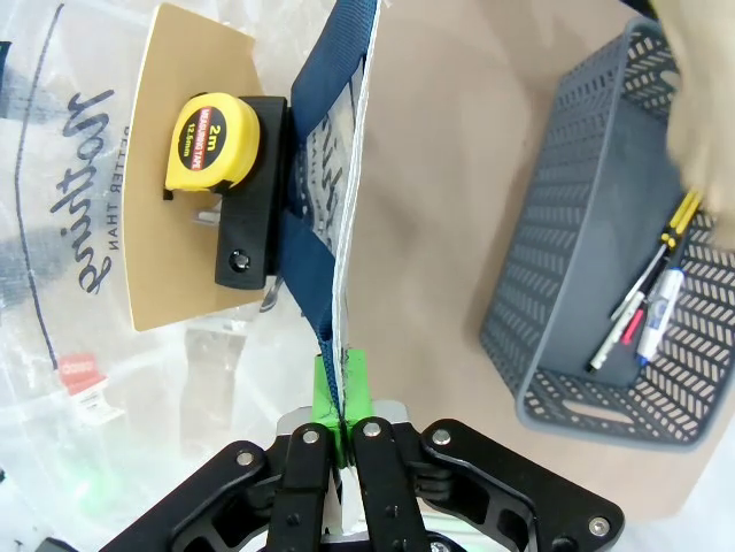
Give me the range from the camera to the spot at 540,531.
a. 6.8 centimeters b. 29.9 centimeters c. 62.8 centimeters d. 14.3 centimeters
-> a.
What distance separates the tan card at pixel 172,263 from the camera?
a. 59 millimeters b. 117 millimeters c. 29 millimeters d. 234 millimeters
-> d.
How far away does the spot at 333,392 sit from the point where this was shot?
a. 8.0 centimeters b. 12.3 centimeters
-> b.
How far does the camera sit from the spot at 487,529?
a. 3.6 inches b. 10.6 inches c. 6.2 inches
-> a.
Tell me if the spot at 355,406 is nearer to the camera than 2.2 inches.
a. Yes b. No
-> b.
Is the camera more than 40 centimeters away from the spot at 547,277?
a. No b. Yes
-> a.
